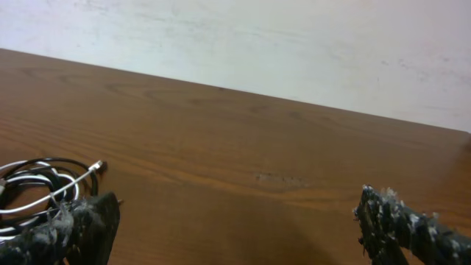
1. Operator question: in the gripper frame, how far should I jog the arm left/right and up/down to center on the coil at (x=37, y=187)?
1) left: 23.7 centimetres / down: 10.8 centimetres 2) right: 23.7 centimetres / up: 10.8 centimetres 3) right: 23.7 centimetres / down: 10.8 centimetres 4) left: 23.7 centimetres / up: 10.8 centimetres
1) left: 23.7 centimetres / down: 10.8 centimetres
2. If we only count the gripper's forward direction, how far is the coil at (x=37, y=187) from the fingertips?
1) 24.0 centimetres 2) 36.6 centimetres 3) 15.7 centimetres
3) 15.7 centimetres
